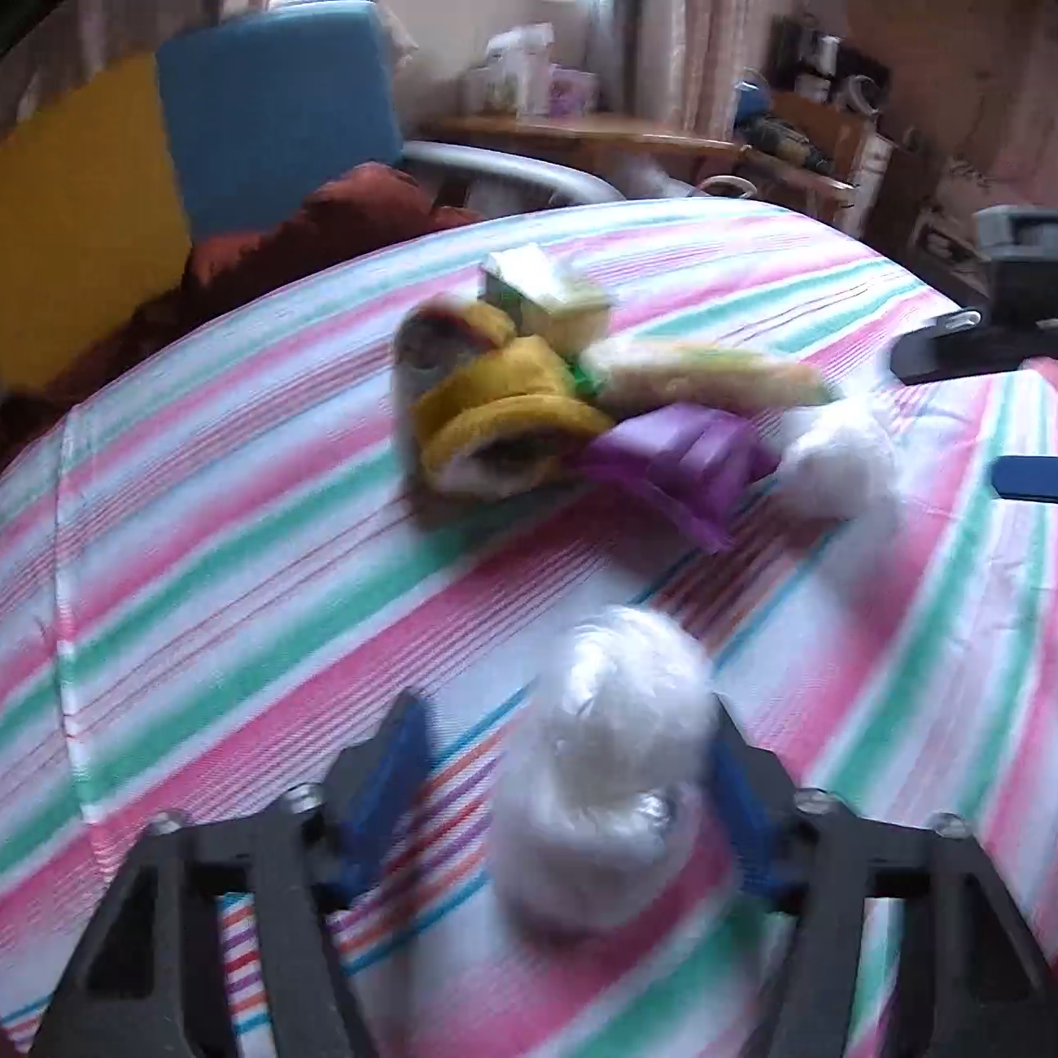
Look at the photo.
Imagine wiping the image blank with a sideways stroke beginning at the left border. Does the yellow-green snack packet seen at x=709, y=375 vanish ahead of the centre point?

no

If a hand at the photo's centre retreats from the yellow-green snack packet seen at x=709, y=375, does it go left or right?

left

